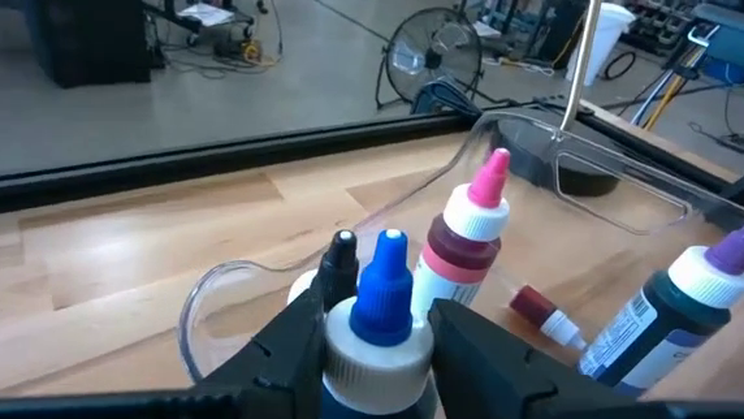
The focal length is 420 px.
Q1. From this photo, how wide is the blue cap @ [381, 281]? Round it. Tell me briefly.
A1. Edge to edge, the blue cap @ [381, 281] spans 1 cm.

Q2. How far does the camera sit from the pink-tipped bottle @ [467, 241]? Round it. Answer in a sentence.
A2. The photo places the pink-tipped bottle @ [467, 241] at a depth of 20 cm.

